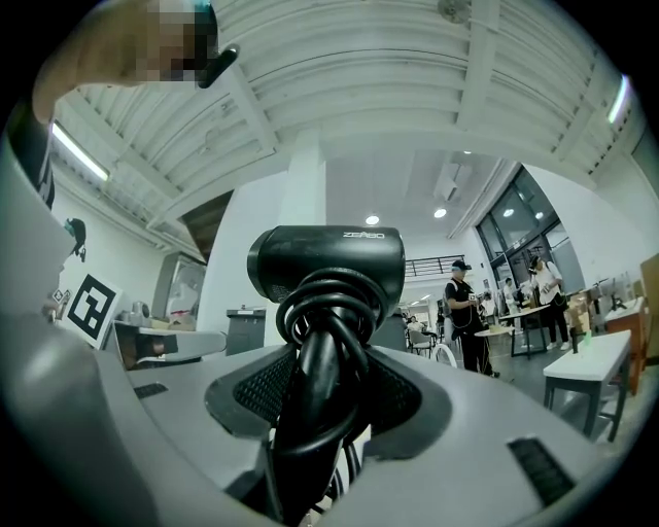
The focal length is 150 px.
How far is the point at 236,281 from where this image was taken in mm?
1165

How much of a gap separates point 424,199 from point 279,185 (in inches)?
227.63

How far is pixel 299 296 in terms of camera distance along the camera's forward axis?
0.10 metres

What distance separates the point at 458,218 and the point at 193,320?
8493 mm

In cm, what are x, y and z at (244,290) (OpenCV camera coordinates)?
(-70.1, 19.2, 117.6)

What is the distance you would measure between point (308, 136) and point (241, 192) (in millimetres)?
895

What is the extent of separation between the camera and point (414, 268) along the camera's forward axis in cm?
578.8

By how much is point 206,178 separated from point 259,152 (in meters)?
0.78

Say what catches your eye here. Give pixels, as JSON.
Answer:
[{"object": "black cord", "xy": [327, 310]}]

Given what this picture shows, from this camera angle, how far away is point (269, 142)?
112.1 cm

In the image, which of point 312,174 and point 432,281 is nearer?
point 312,174

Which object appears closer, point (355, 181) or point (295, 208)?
point (295, 208)

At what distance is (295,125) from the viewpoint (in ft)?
3.69

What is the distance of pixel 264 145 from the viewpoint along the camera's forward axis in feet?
3.70

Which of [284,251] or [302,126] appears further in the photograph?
[302,126]

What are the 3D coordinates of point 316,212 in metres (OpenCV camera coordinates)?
(-0.070, -0.289, 0.788)

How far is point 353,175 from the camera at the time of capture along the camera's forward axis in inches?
177.30

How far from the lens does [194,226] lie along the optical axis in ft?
6.49
